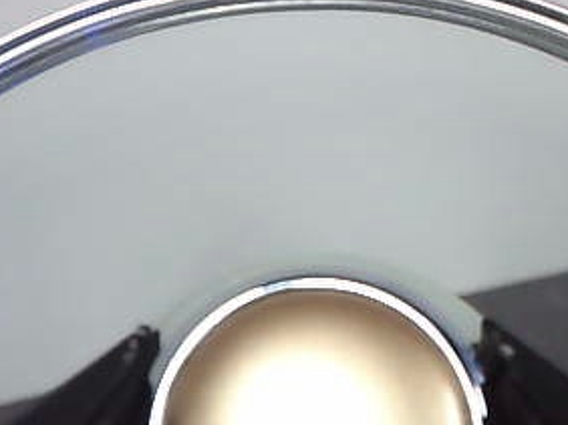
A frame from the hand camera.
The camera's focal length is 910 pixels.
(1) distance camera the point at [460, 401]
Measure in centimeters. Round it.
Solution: 11 centimeters from the camera.
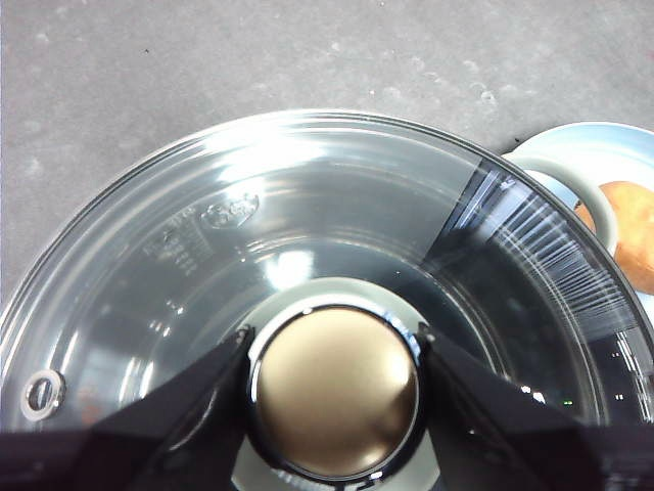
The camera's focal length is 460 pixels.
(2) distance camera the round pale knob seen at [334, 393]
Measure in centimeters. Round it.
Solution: 10 centimeters from the camera.
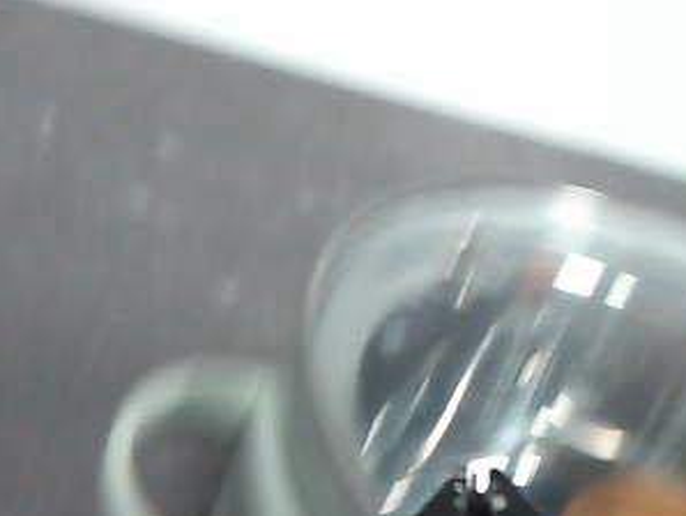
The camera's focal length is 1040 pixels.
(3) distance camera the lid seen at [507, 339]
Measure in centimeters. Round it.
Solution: 32 centimeters from the camera.
